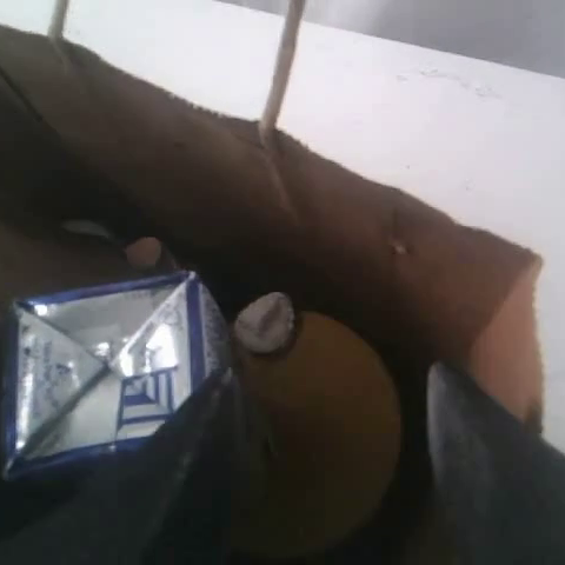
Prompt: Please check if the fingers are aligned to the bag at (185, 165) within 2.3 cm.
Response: no

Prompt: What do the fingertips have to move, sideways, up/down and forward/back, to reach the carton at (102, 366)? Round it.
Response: left 5 cm; up 1 cm; forward 1 cm

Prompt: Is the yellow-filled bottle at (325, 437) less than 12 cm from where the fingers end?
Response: yes

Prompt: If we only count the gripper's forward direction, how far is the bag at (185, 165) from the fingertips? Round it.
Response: 8 cm

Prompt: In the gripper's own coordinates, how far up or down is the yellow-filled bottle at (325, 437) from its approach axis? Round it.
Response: down 6 cm

